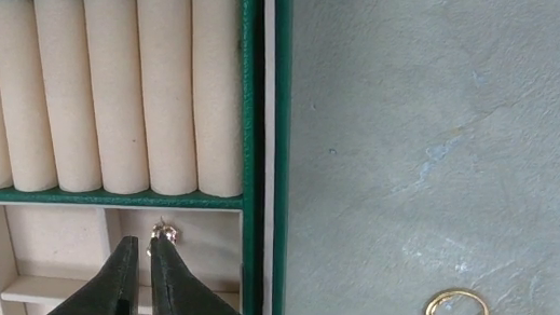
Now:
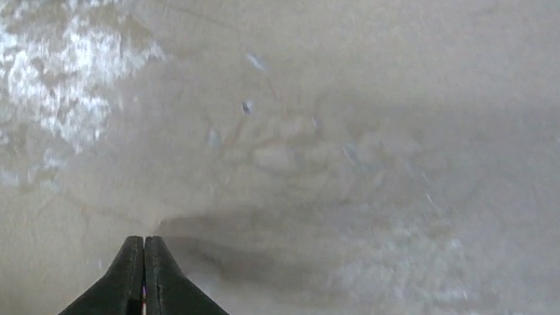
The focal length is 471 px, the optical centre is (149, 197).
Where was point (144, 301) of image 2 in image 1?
on the gripper
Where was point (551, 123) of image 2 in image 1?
out of view
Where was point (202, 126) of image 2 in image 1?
out of view
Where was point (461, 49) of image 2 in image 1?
out of view
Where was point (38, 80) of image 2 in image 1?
out of view
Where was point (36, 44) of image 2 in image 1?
out of view
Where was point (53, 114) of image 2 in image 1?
out of view
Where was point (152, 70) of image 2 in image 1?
out of view
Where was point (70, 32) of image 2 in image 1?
out of view
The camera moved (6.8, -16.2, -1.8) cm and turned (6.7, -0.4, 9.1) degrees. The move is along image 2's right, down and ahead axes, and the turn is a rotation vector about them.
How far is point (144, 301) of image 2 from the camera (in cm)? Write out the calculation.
Same point in image 1: it moves with the camera, so can't triangulate
Estimated depth ≈ 9.9 cm
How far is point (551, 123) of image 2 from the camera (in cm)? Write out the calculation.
Same point in image 1: out of view, so can't triangulate
Estimated depth ≈ 12.2 cm
